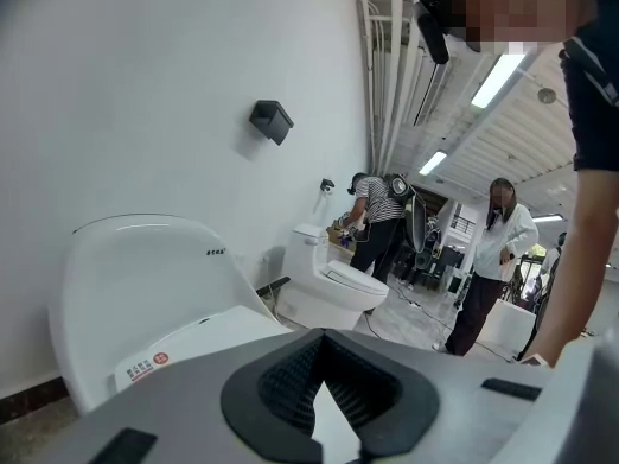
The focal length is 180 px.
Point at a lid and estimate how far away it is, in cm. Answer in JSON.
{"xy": [338, 272], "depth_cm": 108.9}
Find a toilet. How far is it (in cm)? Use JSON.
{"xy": [321, 294], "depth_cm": 111.4}
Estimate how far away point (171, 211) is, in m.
0.47
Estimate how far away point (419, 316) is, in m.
2.19
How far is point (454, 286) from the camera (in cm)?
360.9
